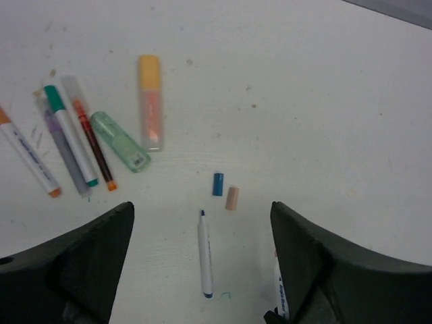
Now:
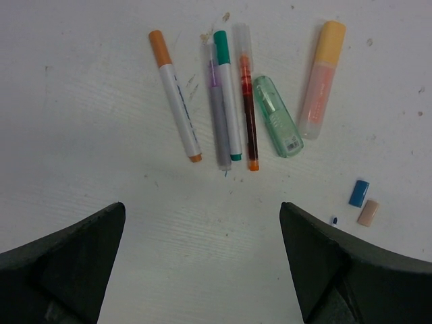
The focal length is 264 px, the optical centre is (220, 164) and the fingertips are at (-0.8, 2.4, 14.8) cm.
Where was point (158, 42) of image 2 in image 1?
out of view
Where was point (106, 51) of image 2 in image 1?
out of view
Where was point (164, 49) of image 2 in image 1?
[1, 112]
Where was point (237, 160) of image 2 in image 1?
[94, 185]
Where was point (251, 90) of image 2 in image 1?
[90, 125]
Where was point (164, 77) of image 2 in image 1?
[5, 135]
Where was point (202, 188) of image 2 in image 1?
[69, 217]
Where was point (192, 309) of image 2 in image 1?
out of view
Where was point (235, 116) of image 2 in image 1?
[82, 150]
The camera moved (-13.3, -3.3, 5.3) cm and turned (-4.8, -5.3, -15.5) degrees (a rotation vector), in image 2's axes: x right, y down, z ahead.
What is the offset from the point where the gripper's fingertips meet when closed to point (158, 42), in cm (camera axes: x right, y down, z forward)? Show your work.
In image 1: out of view, so can't triangulate
Estimated depth ~ 23.2 cm
Right of the camera = (x - centre x) * depth / focal length = (158 - 220) * 23.2 / 264 = -5.4 cm
Down from the camera = (y - centre y) * depth / focal length = (42 - 164) * 23.2 / 264 = -10.7 cm
From the fingertips = (right, down, depth) - fingertips = (-5.4, -10.7, 23.2) - (-0.8, 2.4, 14.8) = (-4.6, -13.1, 8.4) cm
Between the fingers? no
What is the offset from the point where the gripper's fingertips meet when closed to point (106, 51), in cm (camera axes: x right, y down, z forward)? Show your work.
In image 1: out of view, so can't triangulate
Estimated depth ~ 23.0 cm
Right of the camera ~ -10.1 cm
Down from the camera ~ -9.9 cm
From the fingertips = (right, down, depth) - fingertips = (-10.1, -9.9, 23.0) - (-0.8, 2.4, 14.8) = (-9.3, -12.3, 8.2) cm
Between the fingers? no
